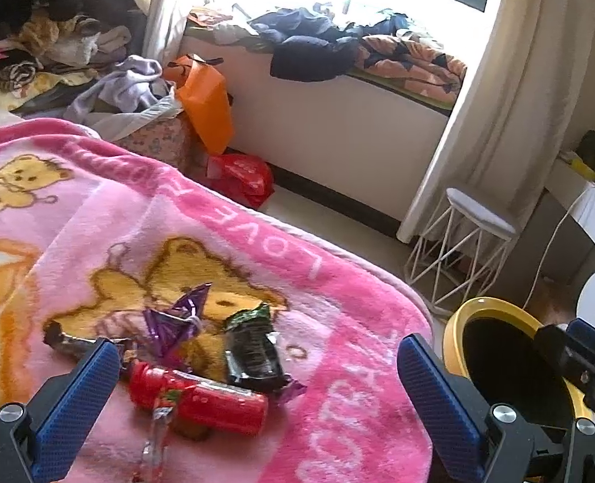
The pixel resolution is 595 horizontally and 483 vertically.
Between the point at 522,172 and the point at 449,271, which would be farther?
the point at 449,271

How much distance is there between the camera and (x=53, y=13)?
93.9 centimetres

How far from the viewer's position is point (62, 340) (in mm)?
200

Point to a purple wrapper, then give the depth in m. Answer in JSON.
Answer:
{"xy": [175, 321], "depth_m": 0.244}

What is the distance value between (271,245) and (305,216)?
116.7cm

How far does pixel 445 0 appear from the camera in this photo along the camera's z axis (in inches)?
61.71

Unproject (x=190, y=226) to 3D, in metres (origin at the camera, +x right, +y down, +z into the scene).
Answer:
(-0.121, -0.017, 0.375)

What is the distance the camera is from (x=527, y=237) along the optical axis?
1271 mm

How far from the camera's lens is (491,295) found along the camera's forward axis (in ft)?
4.79

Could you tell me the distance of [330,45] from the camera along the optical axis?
1.28 metres

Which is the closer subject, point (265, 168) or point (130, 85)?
point (130, 85)

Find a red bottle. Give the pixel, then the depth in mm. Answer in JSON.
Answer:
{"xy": [198, 398], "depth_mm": 201}

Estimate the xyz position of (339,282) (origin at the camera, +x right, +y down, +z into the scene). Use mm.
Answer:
(49, 47, 393)

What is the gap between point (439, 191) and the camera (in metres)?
1.25

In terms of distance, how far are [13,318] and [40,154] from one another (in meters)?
0.39

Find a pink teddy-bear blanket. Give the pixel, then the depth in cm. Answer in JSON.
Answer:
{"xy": [309, 478], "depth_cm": 19.6}

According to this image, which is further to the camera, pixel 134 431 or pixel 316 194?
pixel 316 194

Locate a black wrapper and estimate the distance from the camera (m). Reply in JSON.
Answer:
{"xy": [254, 362], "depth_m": 0.243}

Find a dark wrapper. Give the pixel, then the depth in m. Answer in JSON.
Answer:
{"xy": [67, 340], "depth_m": 0.202}

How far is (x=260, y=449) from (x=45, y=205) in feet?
1.26

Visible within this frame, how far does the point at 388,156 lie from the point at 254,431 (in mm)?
1434

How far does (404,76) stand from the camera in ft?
4.20
